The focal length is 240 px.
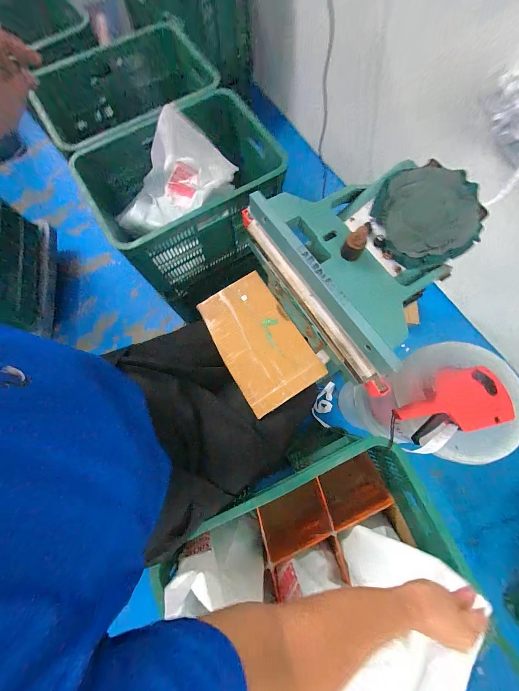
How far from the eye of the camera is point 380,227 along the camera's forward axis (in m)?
0.411

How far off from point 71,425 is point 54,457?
0.028 meters

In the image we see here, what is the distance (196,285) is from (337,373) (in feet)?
2.220

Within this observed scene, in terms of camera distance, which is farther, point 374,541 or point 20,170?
point 20,170

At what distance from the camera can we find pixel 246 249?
85.5 centimetres

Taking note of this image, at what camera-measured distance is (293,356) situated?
51.1cm

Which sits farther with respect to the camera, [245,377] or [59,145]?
[59,145]

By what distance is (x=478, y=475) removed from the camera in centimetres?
108.0

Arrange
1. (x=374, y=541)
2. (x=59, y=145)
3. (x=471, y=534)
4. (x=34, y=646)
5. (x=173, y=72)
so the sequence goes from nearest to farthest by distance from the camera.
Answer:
(x=34, y=646), (x=374, y=541), (x=59, y=145), (x=173, y=72), (x=471, y=534)

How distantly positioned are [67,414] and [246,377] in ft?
1.058

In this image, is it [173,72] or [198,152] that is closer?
[198,152]

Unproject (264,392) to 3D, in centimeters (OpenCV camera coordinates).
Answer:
(1.0, 9.6, 49.7)

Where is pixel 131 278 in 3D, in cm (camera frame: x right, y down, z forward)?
(-62.6, -32.8, 119.2)

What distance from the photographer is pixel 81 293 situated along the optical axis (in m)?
1.175

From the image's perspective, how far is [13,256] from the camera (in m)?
0.931

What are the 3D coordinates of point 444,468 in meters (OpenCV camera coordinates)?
(0.879, 0.584, 1.156)

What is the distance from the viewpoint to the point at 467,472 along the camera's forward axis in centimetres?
110.6

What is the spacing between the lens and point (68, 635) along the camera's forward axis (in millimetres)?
133

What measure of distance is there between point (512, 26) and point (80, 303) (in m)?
1.664

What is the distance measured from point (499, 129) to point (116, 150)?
109.0 cm

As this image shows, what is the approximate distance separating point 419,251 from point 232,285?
1.165 feet

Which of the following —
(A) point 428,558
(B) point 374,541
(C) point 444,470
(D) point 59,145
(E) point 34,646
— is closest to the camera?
(E) point 34,646

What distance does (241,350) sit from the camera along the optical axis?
1.688 feet
